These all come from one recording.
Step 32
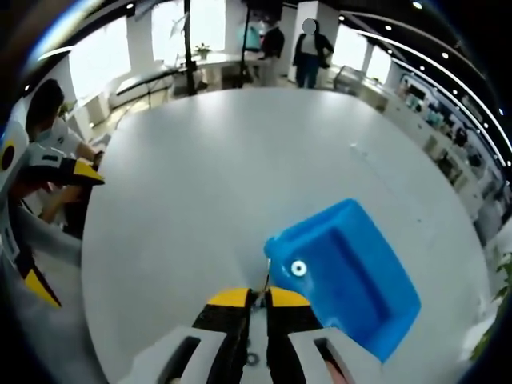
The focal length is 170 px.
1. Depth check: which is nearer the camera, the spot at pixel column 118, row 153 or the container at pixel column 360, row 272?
The container at pixel column 360, row 272
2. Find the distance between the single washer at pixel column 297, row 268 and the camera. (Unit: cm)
18.0cm
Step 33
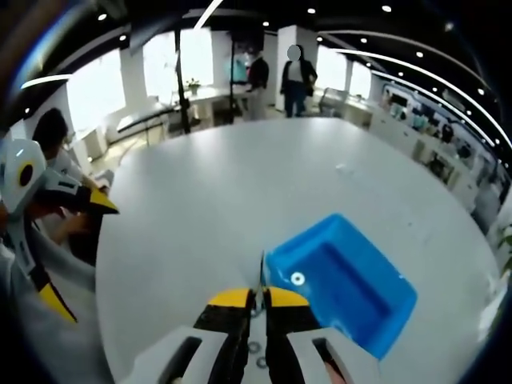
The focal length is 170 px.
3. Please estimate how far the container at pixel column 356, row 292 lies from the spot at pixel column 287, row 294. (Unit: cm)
16.6cm
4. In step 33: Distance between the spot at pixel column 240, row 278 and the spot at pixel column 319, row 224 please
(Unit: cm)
12.5cm
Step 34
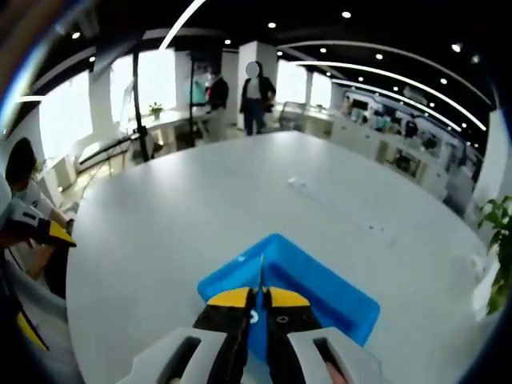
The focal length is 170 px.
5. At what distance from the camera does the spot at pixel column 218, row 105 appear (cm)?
197.8cm
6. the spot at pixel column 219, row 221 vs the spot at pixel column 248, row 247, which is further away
The spot at pixel column 219, row 221
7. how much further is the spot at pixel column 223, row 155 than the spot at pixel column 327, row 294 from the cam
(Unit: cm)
40.3cm
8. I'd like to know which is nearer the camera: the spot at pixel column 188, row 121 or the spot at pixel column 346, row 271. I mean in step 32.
The spot at pixel column 346, row 271
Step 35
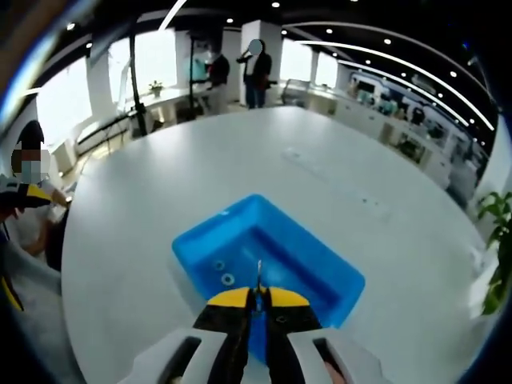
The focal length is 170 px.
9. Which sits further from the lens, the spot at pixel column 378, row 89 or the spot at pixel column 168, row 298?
The spot at pixel column 378, row 89
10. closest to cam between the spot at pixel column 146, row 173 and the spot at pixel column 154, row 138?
The spot at pixel column 146, row 173
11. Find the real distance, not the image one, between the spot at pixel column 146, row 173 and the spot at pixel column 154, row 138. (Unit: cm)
24.5cm
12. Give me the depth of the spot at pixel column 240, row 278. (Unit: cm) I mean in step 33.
20.7cm
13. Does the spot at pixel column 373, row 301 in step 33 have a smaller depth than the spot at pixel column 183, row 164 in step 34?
Yes
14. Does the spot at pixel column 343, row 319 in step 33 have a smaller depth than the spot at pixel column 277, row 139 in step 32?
Yes
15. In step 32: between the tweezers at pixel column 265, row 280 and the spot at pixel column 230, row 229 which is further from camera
The spot at pixel column 230, row 229
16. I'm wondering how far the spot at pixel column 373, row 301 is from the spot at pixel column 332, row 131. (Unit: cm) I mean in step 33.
69.2cm
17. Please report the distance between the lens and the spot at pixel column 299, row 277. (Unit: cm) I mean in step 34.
20.8cm
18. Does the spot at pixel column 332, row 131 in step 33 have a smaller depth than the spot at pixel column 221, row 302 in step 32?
No
